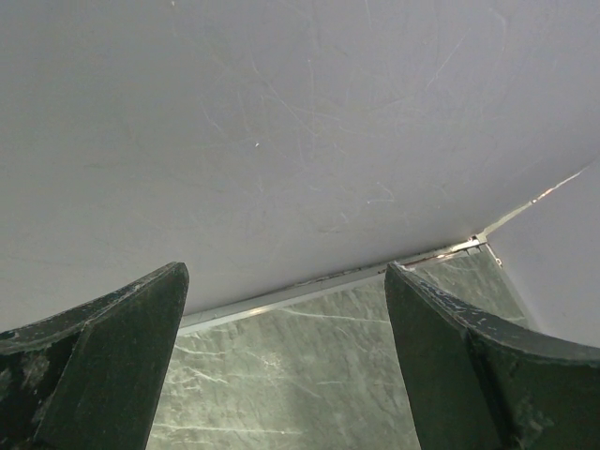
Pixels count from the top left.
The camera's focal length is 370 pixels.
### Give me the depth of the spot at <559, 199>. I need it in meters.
0.509 meters

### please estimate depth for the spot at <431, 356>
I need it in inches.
4.1 inches

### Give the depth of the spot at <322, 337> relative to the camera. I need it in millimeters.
433 millimeters

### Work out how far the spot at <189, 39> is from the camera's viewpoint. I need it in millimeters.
126 millimeters

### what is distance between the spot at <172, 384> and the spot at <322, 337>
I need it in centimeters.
17.1 centimeters

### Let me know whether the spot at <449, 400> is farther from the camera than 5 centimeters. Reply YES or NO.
YES

